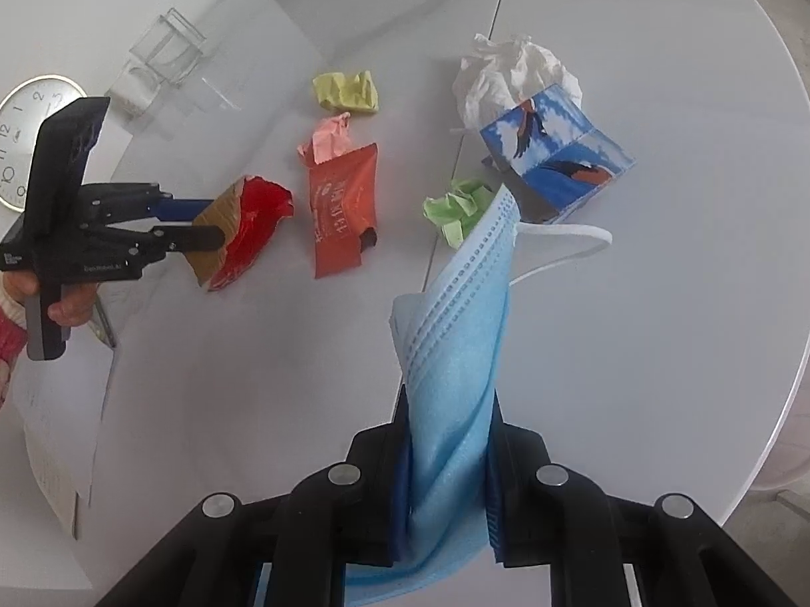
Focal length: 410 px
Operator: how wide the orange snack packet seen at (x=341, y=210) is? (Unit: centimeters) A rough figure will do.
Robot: 4 cm
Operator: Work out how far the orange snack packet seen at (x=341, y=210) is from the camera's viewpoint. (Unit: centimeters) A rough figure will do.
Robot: 23 cm
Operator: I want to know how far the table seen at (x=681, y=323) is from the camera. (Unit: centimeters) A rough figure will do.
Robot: 17 cm
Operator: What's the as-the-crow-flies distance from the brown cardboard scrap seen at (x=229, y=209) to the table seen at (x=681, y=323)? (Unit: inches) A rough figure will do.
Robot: 11 in
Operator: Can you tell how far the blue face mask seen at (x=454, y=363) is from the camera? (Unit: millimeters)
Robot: 92 mm
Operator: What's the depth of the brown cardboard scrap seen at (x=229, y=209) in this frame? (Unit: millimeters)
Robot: 247 mm
